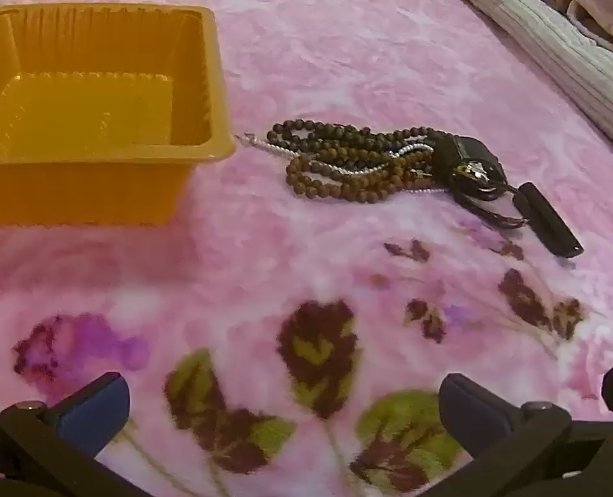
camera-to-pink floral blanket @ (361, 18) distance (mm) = 647
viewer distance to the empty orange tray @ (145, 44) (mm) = 361
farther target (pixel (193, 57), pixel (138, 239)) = pixel (193, 57)
